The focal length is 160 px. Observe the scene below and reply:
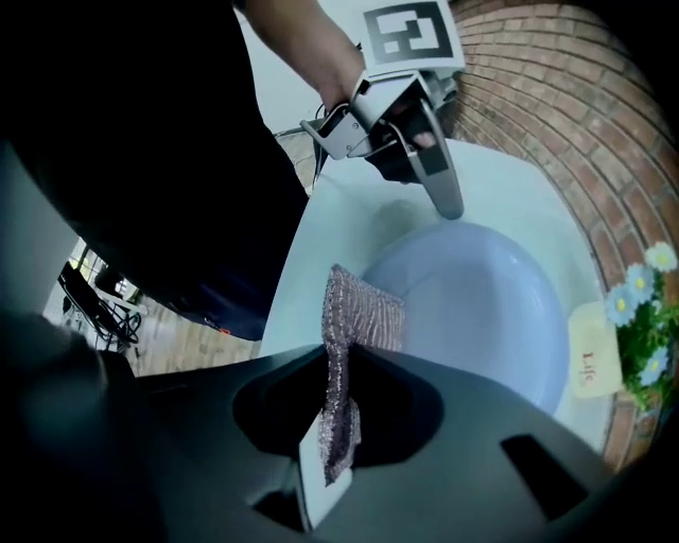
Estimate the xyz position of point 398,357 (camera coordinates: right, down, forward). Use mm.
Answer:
(31, 49, 79)

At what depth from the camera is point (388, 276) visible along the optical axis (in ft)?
0.505

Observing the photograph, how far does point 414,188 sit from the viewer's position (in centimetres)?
22.4

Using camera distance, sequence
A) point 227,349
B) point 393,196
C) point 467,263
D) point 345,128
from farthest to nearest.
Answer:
point 227,349 > point 393,196 > point 467,263 > point 345,128

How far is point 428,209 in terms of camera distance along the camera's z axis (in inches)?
7.97

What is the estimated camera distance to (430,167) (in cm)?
10.5

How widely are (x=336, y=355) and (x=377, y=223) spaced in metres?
0.167

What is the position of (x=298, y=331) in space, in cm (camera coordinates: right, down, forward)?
(-4.5, 6.6, 16.0)

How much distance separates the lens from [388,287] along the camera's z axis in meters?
0.151

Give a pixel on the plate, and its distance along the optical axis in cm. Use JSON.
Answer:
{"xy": [476, 307], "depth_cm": 13.4}

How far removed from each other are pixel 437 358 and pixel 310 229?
21.1 centimetres

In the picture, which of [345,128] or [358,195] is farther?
[358,195]

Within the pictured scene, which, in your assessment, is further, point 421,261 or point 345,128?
point 421,261

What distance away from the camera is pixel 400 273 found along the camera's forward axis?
0.154 meters

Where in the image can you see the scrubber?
[361, 314]

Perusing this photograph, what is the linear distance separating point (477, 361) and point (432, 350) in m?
0.050

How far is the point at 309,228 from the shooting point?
21.7 centimetres

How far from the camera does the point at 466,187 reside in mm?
213

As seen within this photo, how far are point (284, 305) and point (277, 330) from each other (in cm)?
2.9
